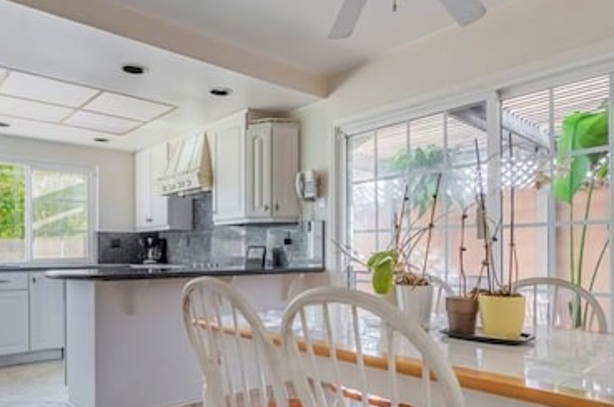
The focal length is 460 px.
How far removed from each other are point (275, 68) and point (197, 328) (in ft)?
7.85

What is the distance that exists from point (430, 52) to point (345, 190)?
109 cm

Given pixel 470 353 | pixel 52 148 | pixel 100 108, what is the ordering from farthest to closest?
pixel 52 148 → pixel 100 108 → pixel 470 353

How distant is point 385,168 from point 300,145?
2.76 feet

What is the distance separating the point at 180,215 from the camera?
15.9 ft

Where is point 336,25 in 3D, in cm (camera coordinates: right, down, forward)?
(12, -72, 204)

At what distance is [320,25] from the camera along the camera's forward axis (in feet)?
9.60

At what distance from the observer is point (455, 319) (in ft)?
4.57

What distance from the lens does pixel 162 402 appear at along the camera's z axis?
8.97 feet

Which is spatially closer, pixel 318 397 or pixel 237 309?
pixel 318 397

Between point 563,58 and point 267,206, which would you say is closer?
point 563,58

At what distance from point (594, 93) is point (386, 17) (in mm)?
1173

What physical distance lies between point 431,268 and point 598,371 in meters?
1.99

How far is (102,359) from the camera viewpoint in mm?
2524

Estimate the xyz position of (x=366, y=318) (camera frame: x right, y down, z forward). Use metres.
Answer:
(0.23, 0.45, 1.76)

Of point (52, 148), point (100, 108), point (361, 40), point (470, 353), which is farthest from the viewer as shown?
point (52, 148)

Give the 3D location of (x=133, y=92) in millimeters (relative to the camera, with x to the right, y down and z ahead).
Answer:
(-1269, -791, 3445)

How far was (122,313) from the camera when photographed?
265 centimetres

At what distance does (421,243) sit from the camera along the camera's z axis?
3071 millimetres

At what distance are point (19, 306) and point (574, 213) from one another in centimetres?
431

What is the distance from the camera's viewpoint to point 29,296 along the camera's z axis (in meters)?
4.04

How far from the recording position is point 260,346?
3.95 ft
